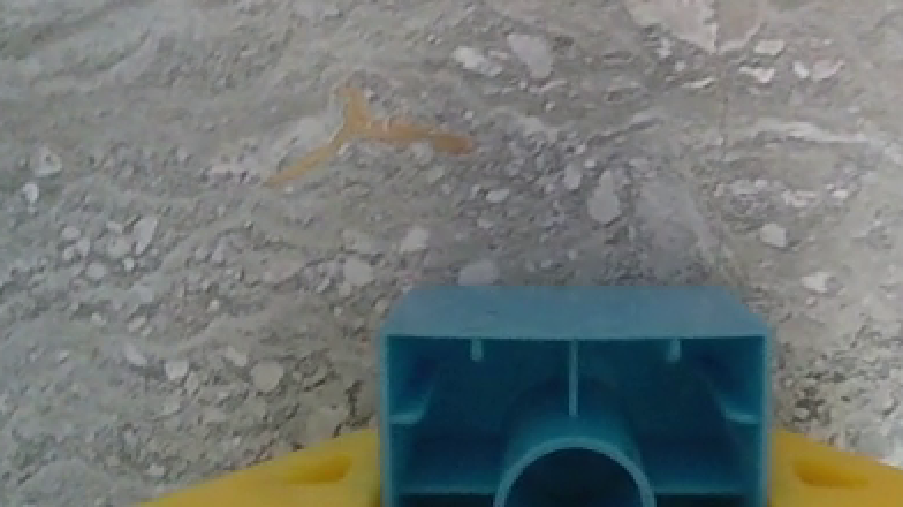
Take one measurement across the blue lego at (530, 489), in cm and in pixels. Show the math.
True size ≈ 3.1 cm
Endpoints: (383, 489), (765, 489)
Size in the image = 765 - 383 = 382 px
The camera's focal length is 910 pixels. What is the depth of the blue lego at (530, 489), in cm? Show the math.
Distance from the camera = focal length · true size / size in the image = 910 · 3.1 / 382 = 7.4 cm
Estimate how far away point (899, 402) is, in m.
0.10
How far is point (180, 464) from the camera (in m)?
0.10
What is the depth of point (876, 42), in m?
0.10
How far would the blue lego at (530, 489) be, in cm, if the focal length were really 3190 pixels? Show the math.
Distance from the camera = focal length · true size / size in the image = 3190 · 3.1 / 382 = 25.9 cm
